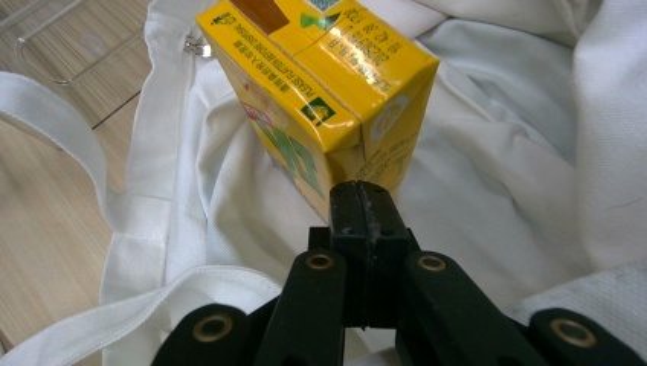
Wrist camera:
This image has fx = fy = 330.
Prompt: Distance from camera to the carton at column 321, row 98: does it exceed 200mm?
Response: No

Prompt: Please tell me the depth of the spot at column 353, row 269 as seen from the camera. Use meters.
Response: Maybe 0.076m.

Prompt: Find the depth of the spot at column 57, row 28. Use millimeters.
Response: It's 263mm away.

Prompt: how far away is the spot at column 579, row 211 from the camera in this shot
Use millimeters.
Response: Close to 105mm.

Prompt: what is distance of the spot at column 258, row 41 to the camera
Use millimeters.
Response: Somewhere near 93mm.

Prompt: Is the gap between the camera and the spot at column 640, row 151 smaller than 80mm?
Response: No

